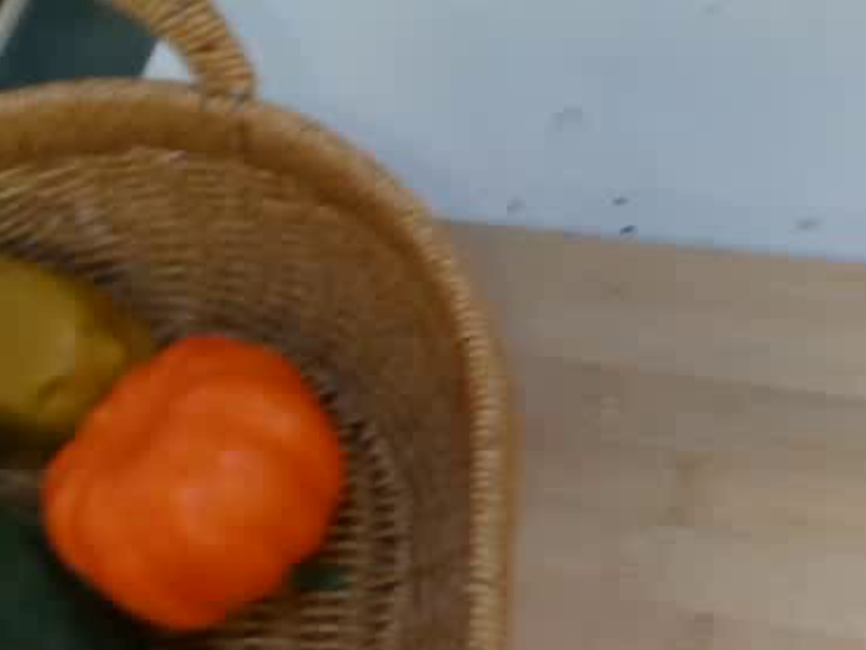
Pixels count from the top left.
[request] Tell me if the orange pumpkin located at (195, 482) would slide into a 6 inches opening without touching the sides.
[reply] yes
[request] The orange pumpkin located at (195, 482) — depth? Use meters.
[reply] around 0.359 meters
